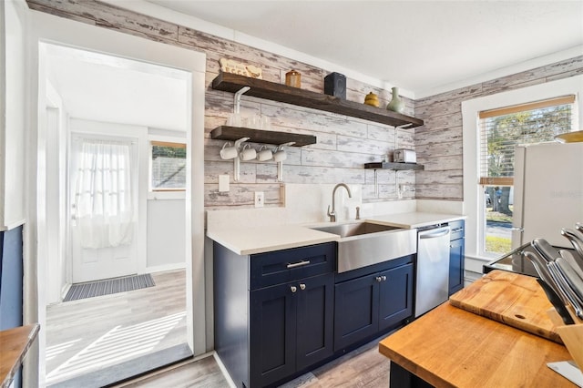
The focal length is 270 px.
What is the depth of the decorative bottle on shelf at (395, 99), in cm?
287.7
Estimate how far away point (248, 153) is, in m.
1.998
